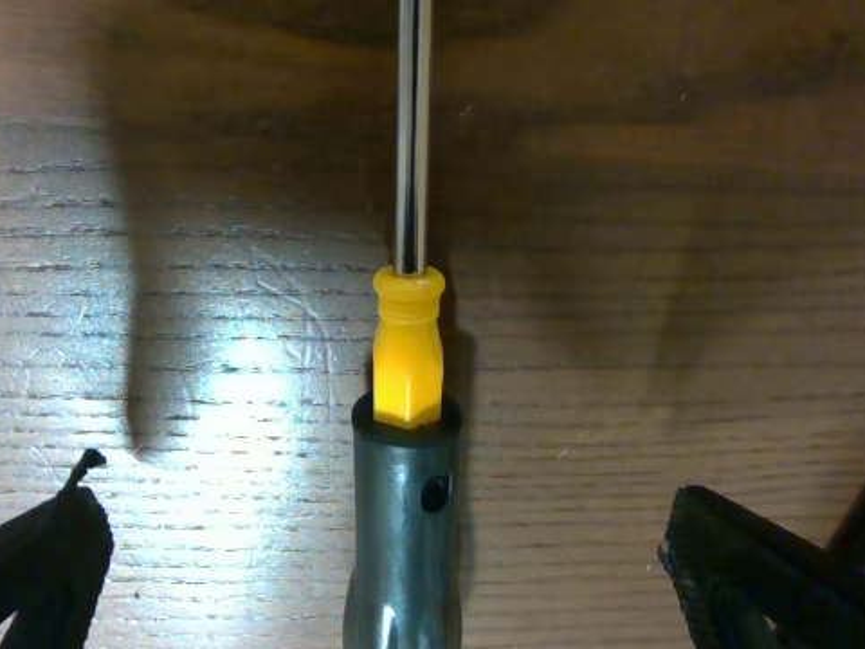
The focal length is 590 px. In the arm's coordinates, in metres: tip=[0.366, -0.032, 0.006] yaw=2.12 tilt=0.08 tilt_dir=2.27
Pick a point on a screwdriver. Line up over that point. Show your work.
Screwdriver: pixel (400, 612)
Where the gripper would land: (380, 534)
Gap right in the picture ~ 0.004 m
Gap up in the picture ~ -0.018 m
Picture right, in the arm's axes = (cos(yaw), sin(yaw)) = (cos(2.12), sin(2.12)) = (-0.522, 0.853)
Picture up, in the arm's axes = (-sin(yaw), cos(yaw)) = (-0.853, -0.522)
Move = gap right * picture right + gap up * picture up = 0.004 * (-0.522, 0.853) + (-0.018) * (-0.853, -0.522) = (0.013, 0.013) m
New position = tip + move = (0.366, -0.032) + (0.013, 0.013) = (0.379, -0.019) m
Length of the move = sqrt(0.013**2 + 0.013**2) = 0.018 m
Lined up to begin with (within 0.02 m)? 0.018 < 0.02, so yes
